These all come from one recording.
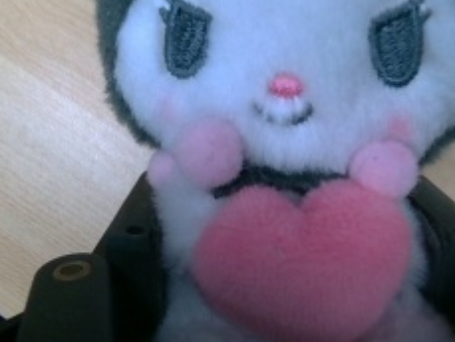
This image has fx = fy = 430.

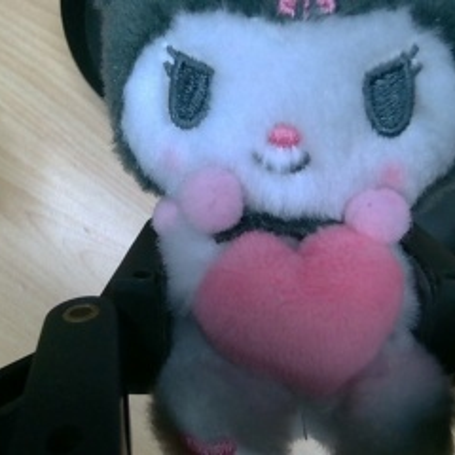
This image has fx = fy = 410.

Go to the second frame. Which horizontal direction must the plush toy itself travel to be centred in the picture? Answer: left
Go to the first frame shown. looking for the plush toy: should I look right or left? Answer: right
